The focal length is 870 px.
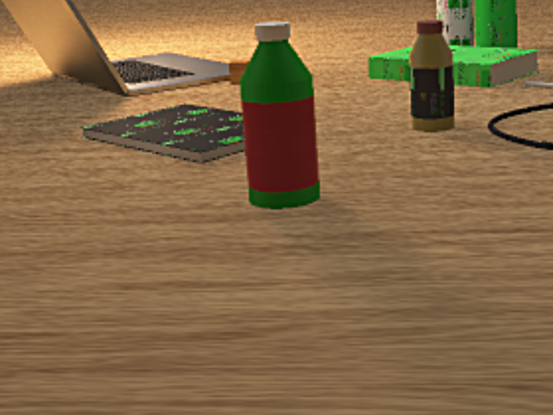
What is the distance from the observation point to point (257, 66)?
2.399ft

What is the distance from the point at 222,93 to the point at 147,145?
34.0 cm

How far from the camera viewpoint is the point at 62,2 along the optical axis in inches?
50.11

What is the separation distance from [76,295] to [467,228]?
0.956ft

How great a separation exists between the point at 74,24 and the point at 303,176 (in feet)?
2.23

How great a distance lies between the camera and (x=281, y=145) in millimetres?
738

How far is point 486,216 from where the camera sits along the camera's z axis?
69.4 centimetres

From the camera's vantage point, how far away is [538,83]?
3.897 ft

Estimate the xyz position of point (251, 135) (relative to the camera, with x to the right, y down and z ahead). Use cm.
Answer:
(-2.1, -6.2, 74.6)

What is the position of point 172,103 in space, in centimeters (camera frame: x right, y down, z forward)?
(-14.8, -14.9, 126.1)

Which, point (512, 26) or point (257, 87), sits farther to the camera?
point (512, 26)

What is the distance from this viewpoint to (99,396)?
478 mm

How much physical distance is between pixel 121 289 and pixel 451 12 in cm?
107.1

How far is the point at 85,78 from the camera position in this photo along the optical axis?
1453mm

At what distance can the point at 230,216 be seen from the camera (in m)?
0.75

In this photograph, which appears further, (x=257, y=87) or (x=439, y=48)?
(x=439, y=48)
